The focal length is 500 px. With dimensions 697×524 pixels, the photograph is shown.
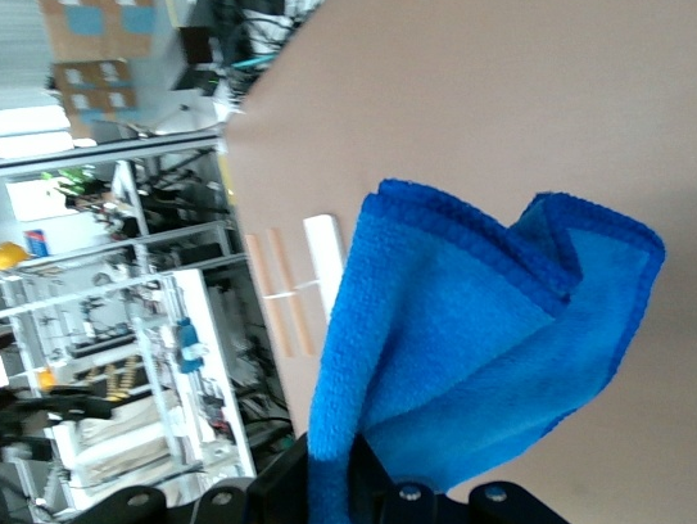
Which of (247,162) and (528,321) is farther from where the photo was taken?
(247,162)

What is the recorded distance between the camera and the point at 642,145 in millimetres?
390

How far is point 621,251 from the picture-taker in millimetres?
142

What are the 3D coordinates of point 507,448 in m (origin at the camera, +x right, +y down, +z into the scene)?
(0.051, 0.060, 0.155)

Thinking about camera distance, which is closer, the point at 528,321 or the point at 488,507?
the point at 488,507

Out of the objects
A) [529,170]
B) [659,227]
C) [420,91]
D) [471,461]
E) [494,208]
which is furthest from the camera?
[420,91]

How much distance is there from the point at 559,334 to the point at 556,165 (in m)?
0.366

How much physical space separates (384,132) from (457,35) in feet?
0.637

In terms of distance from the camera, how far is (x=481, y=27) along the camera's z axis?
50.8cm

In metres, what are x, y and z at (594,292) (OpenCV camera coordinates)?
(0.073, 0.009, 0.144)

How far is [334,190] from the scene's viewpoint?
88.7 cm

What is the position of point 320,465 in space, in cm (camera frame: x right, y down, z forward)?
(-0.7, 5.4, 13.1)

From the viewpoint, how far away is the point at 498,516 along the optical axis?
0.326ft

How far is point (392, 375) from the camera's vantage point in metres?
0.142

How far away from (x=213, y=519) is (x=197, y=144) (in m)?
1.440

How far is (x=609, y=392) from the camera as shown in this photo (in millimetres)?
470

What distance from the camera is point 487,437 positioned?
6.00 inches

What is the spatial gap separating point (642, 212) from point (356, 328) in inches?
14.56

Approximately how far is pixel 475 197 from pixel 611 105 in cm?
19.2

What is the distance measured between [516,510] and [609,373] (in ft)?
0.232

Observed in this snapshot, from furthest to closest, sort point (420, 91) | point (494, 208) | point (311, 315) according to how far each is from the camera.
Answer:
point (311, 315), point (420, 91), point (494, 208)

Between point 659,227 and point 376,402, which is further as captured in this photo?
point 659,227

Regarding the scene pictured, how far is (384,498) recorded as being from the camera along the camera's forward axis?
0.365 ft
